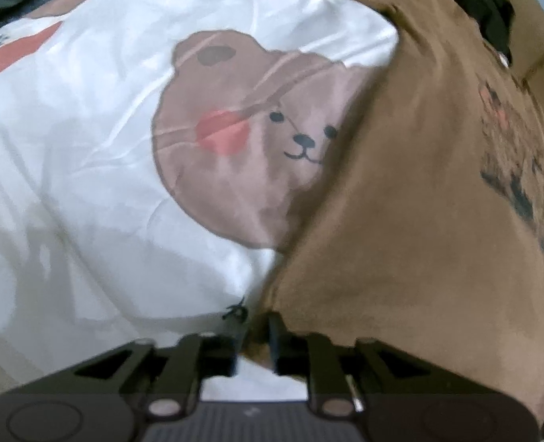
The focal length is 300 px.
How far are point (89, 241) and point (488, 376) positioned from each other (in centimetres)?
34.8

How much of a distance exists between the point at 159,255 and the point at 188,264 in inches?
0.71

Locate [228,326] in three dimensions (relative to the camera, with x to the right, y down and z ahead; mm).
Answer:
(-24, 59, 157)

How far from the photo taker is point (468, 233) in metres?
0.227

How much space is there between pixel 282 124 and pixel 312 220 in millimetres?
73

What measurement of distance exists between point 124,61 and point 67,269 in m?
0.162

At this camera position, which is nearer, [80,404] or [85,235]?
[80,404]

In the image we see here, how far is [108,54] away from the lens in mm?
184

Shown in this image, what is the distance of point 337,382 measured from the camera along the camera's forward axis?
0.067 m

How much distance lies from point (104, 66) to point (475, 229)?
1.148 feet

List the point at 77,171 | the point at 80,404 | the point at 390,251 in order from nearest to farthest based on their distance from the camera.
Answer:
the point at 80,404 < the point at 77,171 < the point at 390,251

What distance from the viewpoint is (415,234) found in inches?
8.11

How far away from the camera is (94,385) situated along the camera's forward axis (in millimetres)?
57

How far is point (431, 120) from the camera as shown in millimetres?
244

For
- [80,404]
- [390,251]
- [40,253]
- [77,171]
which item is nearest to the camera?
[80,404]

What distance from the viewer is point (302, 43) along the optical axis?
23.4 centimetres

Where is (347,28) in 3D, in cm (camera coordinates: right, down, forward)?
(8.2, -20.4, 25.5)

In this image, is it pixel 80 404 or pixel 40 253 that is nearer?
pixel 80 404

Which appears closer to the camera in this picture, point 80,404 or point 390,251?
point 80,404

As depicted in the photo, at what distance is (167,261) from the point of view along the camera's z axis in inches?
6.24

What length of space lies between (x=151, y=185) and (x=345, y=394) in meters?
0.156

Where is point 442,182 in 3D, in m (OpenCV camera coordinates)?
(0.153, -0.038, 0.231)

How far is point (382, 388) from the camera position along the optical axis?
0.207ft
